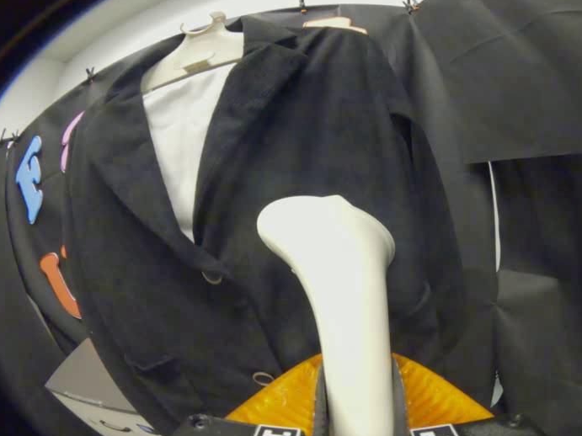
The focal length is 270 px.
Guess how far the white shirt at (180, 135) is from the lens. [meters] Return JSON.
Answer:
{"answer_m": 0.236}
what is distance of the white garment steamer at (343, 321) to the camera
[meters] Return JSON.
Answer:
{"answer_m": 0.112}
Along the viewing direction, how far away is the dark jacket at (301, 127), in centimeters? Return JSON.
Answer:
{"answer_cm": 22.1}
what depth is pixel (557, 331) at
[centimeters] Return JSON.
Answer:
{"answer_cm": 37.9}
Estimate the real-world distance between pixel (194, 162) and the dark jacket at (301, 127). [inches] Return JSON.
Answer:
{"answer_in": 3.9}
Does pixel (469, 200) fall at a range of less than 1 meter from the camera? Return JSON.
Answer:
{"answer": true}
